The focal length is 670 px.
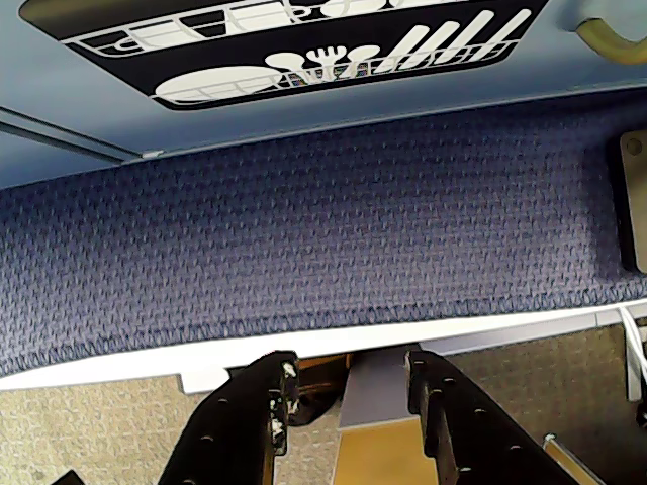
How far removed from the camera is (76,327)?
0.927 feet

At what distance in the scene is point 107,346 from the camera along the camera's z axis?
0.926 ft

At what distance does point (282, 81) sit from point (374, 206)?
0.274ft

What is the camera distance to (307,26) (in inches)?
6.67

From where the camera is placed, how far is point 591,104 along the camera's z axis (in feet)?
0.897

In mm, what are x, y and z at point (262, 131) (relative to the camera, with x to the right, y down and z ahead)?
(-34, -42, 263)

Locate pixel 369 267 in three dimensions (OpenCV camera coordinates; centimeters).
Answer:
(1.0, 1.2, 27.9)

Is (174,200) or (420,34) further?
(174,200)

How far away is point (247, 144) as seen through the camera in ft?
0.900

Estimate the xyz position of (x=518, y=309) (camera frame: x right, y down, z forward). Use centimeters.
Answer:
(7.4, 3.1, 28.4)

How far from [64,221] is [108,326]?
0.049 m

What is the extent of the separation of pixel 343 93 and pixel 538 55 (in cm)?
6.8

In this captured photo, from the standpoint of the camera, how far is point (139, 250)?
278mm

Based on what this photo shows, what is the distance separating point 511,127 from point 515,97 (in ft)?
0.043

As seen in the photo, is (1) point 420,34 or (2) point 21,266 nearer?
(1) point 420,34

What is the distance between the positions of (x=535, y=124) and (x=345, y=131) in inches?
3.13

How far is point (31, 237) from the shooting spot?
0.277 metres

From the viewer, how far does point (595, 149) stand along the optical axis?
27.5 cm

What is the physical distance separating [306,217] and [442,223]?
57mm

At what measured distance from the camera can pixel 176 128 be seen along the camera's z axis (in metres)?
0.241

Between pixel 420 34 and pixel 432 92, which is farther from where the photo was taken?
pixel 432 92
